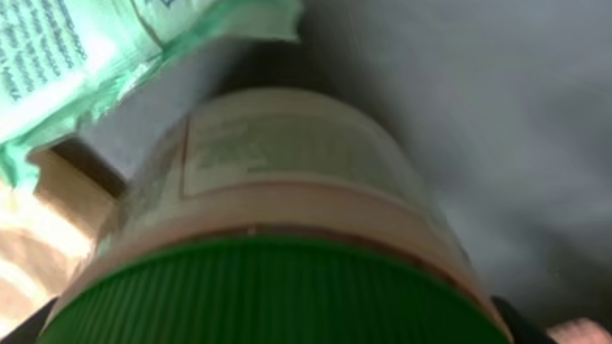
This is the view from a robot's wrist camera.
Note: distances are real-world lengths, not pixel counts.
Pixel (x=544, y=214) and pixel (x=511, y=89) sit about 1.5 inches from each other.
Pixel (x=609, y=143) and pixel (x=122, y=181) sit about 5.1 inches from each other.
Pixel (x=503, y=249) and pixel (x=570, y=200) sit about 0.9 inches from each other.
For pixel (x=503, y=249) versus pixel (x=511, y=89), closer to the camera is pixel (x=511, y=89).
